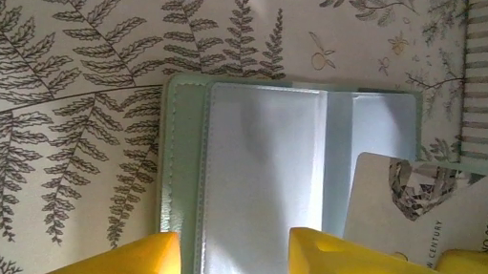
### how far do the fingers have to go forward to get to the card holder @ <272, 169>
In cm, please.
The card holder @ <272, 169> is 5 cm ahead.

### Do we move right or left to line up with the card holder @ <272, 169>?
The card holder @ <272, 169>? right.

